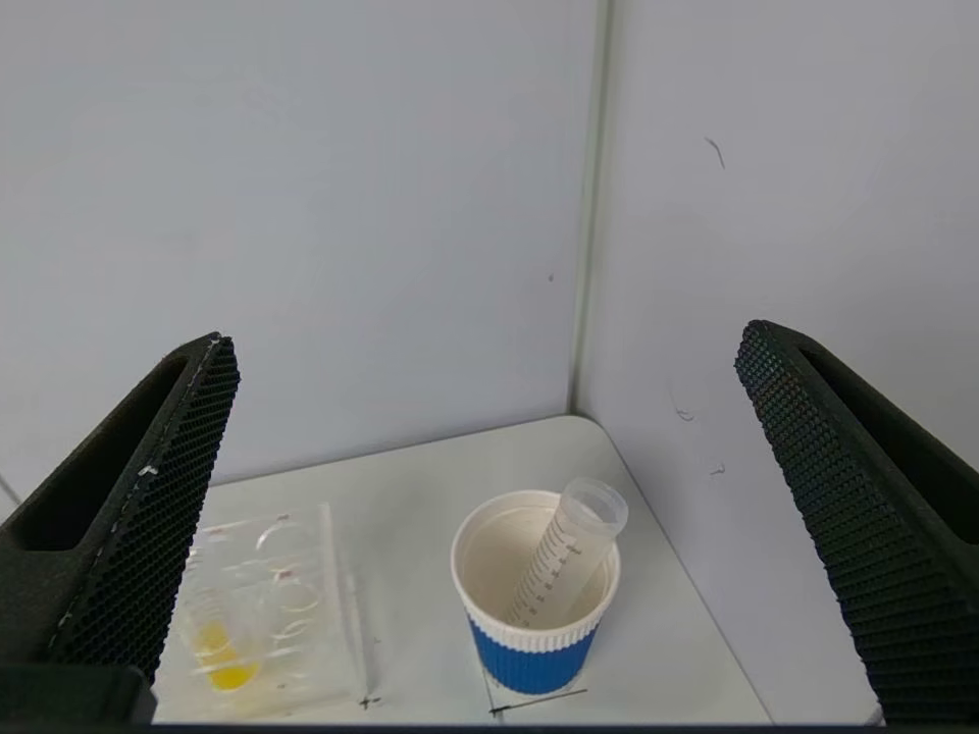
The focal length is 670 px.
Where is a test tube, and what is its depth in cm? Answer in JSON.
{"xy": [587, 523], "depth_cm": 31.3}
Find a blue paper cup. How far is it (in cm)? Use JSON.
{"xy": [533, 659], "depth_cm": 30.1}
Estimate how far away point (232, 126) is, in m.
0.324
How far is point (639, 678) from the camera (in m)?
0.349
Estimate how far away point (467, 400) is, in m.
0.480
